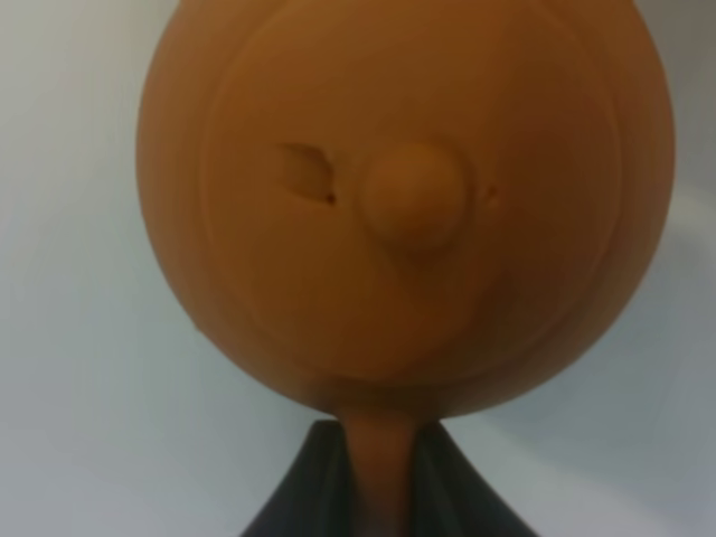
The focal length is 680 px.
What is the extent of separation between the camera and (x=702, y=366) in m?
0.145

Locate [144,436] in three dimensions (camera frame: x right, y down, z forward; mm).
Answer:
(-72, 58, 234)

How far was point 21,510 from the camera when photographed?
0.251 m

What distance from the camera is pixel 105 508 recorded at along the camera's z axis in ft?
0.814

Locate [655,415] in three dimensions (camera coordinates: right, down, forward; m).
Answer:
(0.069, 0.035, 0.158)

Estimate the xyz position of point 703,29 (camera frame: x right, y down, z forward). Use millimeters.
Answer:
(61, -41, 120)

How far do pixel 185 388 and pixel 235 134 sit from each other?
0.509 ft

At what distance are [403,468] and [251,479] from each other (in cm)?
15.8

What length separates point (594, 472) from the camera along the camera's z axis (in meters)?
0.178

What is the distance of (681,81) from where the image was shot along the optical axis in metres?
0.126

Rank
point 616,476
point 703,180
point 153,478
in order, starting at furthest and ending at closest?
1. point 153,478
2. point 616,476
3. point 703,180

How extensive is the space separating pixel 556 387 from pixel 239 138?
120 mm

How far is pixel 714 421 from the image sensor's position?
0.486 ft

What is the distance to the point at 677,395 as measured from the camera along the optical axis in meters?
0.152

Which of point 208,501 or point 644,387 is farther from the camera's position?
point 208,501

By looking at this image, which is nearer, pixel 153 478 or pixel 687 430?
pixel 687 430

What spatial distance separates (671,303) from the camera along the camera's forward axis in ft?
0.473

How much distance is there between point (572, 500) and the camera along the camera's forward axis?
0.613 ft

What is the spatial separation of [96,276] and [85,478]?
0.275ft

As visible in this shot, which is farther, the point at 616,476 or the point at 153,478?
the point at 153,478

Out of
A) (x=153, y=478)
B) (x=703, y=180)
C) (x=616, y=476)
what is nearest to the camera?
(x=703, y=180)

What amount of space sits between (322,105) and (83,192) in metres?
0.128

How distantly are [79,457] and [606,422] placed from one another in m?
0.174
